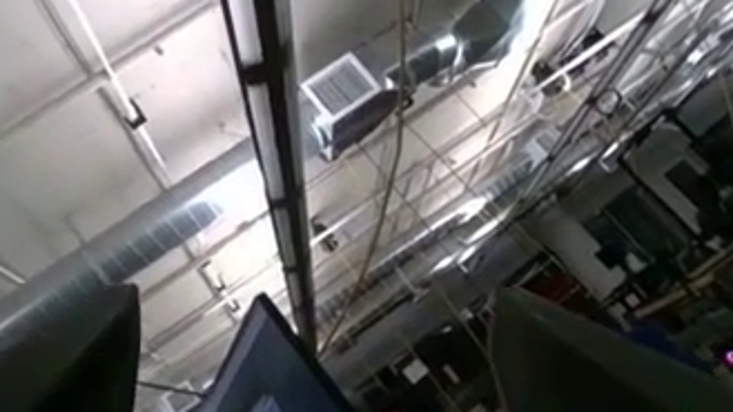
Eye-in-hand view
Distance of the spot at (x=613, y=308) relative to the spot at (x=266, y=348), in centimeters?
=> 509.6 centimeters
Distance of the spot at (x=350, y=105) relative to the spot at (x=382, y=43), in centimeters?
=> 77.5 centimeters
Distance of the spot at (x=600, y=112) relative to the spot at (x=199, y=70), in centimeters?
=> 400.5 centimeters
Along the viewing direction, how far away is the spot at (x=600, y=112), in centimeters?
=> 635.3 centimeters
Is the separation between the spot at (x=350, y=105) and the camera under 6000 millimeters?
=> yes
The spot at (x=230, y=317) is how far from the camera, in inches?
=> 226.4 inches
